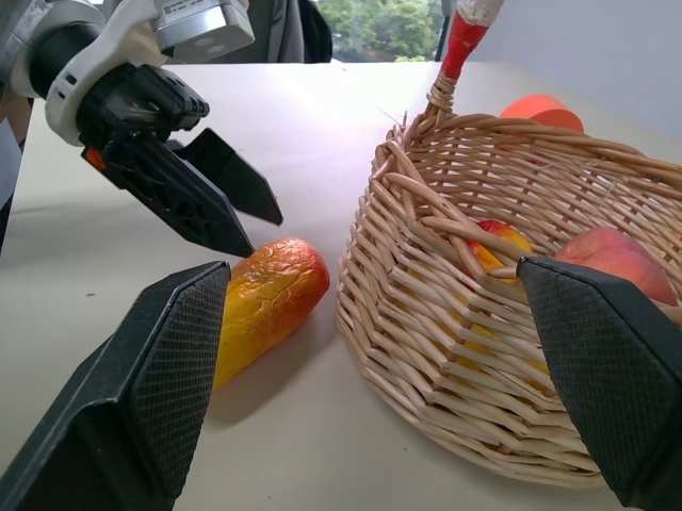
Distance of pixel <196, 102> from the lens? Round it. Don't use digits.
Twenty-two centimetres

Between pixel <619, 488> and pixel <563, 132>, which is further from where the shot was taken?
Pixel <563, 132>

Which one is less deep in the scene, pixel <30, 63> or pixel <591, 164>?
Pixel <30, 63>

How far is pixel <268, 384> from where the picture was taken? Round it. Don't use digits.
Twenty-one centimetres

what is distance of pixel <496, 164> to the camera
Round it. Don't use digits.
Twenty-nine centimetres

